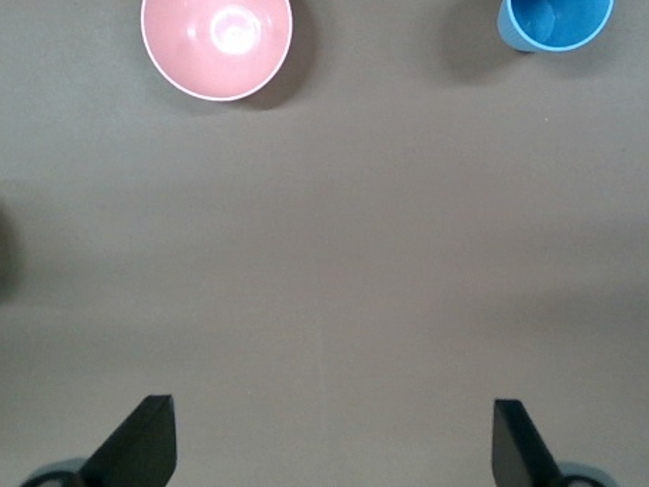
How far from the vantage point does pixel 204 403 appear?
0.616m

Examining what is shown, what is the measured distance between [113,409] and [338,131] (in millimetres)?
396

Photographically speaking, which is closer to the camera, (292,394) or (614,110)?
(614,110)

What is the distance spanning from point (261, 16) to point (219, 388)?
1.281 feet

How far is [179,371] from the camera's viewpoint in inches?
24.05

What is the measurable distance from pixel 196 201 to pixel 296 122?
0.133 meters

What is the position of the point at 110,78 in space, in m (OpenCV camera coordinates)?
(-0.212, -0.165, 0.550)

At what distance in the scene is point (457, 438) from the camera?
1.940 ft

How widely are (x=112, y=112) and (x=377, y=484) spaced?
0.490m

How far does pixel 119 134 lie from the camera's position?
1.843 ft

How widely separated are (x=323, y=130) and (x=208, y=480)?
0.414 metres

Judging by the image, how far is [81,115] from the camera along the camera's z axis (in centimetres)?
56.2

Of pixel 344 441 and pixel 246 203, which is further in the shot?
pixel 344 441

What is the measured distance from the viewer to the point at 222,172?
0.557 metres

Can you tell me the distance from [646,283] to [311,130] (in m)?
0.378

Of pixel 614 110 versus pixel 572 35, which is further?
pixel 614 110

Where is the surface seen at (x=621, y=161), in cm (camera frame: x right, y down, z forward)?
(29.5, -8.1, 50.7)

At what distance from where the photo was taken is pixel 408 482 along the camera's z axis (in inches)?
23.99

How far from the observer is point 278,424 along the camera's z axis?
61.1cm

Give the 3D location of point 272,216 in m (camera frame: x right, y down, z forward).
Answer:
(-0.052, -0.028, 0.561)

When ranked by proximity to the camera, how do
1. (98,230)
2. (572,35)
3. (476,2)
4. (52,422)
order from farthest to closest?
(52,422)
(98,230)
(476,2)
(572,35)

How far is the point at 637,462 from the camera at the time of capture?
1.882ft

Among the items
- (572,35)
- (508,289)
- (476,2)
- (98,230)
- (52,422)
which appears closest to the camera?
(572,35)
